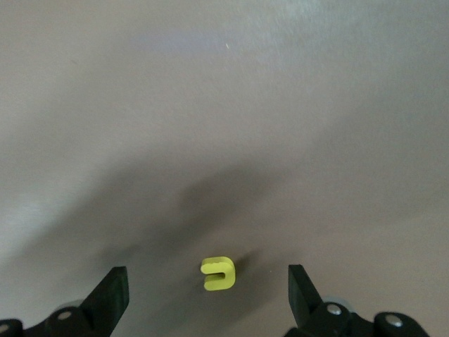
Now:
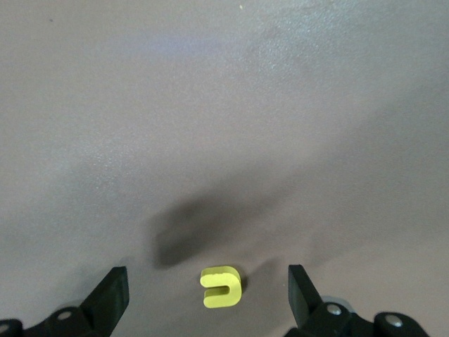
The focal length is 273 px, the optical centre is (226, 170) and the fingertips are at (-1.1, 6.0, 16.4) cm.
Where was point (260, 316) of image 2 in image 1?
[252, 297]
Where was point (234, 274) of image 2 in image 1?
[228, 263]
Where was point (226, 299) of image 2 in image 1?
[223, 284]
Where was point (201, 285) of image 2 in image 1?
[201, 272]
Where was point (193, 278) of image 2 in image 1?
[194, 262]
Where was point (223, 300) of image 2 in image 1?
[220, 284]
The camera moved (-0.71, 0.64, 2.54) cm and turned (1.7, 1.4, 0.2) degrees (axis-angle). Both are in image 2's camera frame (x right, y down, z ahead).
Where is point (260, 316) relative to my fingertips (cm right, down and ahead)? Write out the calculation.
Same point in image 1: (252, 297)
Lens distortion: small
Without the rotation = (252, 297) rotated by (-1.7, -1.4, -0.2) degrees = (246, 307)
Disparity in x = 246 - 260 = -14 px
Pixels from centre = 246 - 226 = 20 px
Depth = (focal length × move right - pixels from centre × move ahead) / disparity = (273 × (-0.71) - 20 × 2.54) / (-14) = (-193.83 - 50.8) / (-14) = -244.63 / (-14) = 17.5 cm
Right of the camera = (x - centre x) × depth / focal length = (260 - 226) × 17.5 / 273 = 2.2 cm
Down from the camera = (y - centre y) × depth / focal length = (316 - 170) × 17.5 / 273 = 9.4 cm
From the fingertips = (right, down, depth) - fingertips = (2.2, 9.4, 17.5) - (-1.1, 6.0, 16.4) = (3.3, 3.4, 1.1) cm
Between the fingers? no
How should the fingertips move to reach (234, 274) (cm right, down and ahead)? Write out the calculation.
Same point in image 1: (228, 263)
Lens distortion: small
Without the rotation = (228, 263) rotated by (-1.7, -1.4, -0.2) degrees = (222, 272)
Disparity in x = 222 - 234 = -12 px
Pixels from centre = 222 - 226 = -4 px
Depth = (focal length × move right - pixels from centre × move ahead) / disparity = (273 × (-0.71) - (-4) × 2.54) / (-12) = (-193.83 - (-10.16)) / (-12) = -183.67 / (-12) = 15.3 cm
Right of the camera = (x - centre x) × depth / focal length = (234 - 226) × 15.3 / 273 = 0.4 cm
Down from the camera = (y - centre y) × depth / focal length = (274 - 170) × 15.3 / 273 = 5.8 cm
From the fingertips = (right, down, depth) - fingertips = (0.4, 5.8, 15.3) - (-1.1, 6.0, 16.4) = (1.5, -0.2, -1.1) cm
Between the fingers? yes
